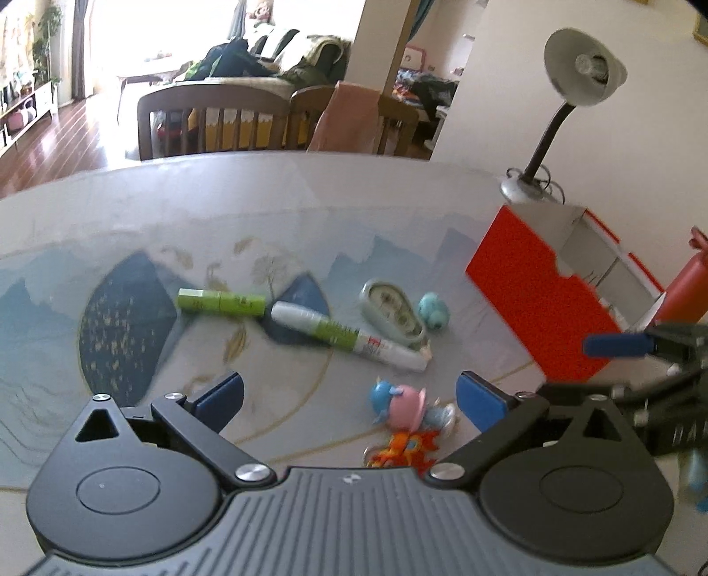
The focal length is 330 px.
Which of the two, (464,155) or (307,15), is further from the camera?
(307,15)

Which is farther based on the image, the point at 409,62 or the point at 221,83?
the point at 409,62

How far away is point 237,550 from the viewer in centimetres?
3.8

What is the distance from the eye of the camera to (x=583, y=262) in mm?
482

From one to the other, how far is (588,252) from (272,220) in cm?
51.6

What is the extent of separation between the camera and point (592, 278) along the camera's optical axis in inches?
18.51

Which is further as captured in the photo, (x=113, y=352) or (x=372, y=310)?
(x=372, y=310)

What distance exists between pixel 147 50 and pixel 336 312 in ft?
14.77

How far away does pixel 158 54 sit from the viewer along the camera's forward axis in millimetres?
2596

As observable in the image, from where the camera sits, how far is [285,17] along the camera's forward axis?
8.469ft

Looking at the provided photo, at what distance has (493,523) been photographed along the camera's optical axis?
44 mm

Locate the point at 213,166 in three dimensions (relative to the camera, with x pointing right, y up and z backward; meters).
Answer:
(-0.213, 0.200, -0.456)

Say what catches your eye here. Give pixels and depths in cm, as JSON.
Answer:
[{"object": "patterned table mat", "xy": [133, 319], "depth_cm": 25.4}, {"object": "green tube", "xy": [221, 302], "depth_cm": 27.6}, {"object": "white-green marker", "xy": [345, 337], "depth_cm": 28.0}, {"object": "desk lamp", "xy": [580, 67], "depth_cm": 35.4}, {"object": "correction tape dispenser", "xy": [392, 313], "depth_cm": 31.3}, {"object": "pink-and-blue doll", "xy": [403, 406], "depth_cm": 23.3}]

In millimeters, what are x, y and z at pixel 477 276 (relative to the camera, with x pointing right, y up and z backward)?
(157, 24, -392)

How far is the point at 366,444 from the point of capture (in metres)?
0.23

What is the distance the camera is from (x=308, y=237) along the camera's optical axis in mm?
386

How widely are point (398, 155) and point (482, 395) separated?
1126 mm

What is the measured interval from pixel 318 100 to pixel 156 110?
0.48 metres
